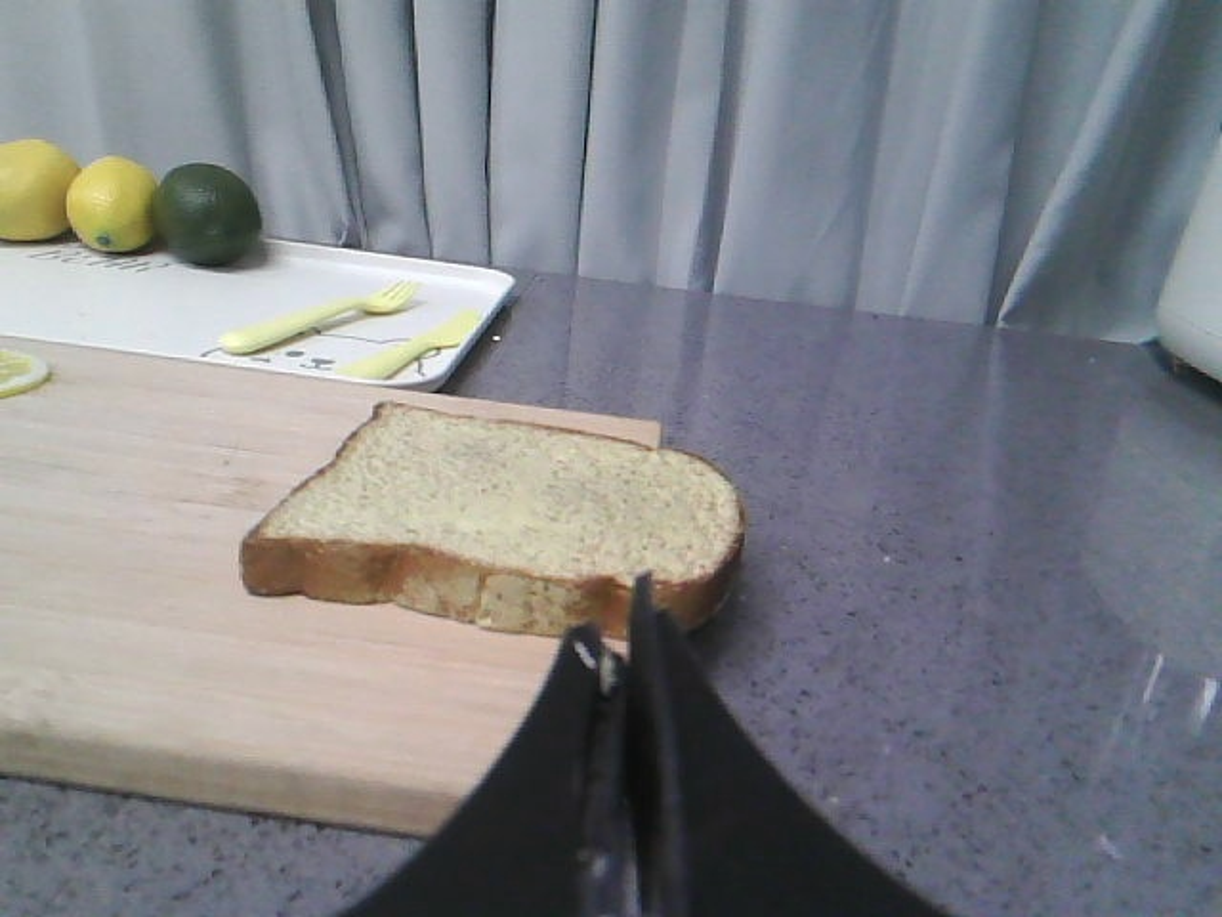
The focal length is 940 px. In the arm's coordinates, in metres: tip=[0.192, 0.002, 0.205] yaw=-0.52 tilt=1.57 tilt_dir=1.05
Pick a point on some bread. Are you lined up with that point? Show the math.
Bread: pixel (493, 524)
Spot straight below the gripper: below the image
Error right in the image: about -0.036 m
Error up in the image: about 0.163 m
Image right, in the arm's axes = (cos(yaw), sin(yaw)) = (cos(-0.52), sin(-0.52)) = (0.868, -0.497)
Image up, in the arm's axes = (-sin(yaw), cos(yaw)) = (0.497, 0.868)
Move = error right * image right + error up * image up = -0.036 * (0.868, -0.497) + 0.163 * (0.497, 0.868) = (0.050, 0.159) m
New position = tip + move = (0.192, 0.002) + (0.050, 0.159) = (0.242, 0.161) m
Distance to move = sqrt(0.050^2 + 0.159^2) = 0.167 m
Lined up (within 0.02 m)? 0.167 >= 0.02, so no
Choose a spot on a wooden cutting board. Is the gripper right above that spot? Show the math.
Wooden cutting board: pixel (155, 679)
Spot straight below the gripper: below the image
Error right in the image: about -0.111 m
Error up in the image: about 0.100 m
Image right, in the arm's axes = (cos(yaw), sin(yaw)) = (cos(-0.52), sin(-0.52)) = (0.868, -0.497)
Image up, in the arm's axes = (-sin(yaw), cos(yaw)) = (0.497, 0.868)
Move = error right * image right + error up * image up = -0.111 * (0.868, -0.497) + 0.100 * (0.497, 0.868) = (-0.047, 0.142) m
New position = tip + move = (0.192, 0.002) + (-0.047, 0.142) = (0.145, 0.144) m
Distance to move = sqrt((-0.047)^2 + 0.142^2) = 0.150 m
Lined up (within 0.02 m)? 0.150 >= 0.02, so no
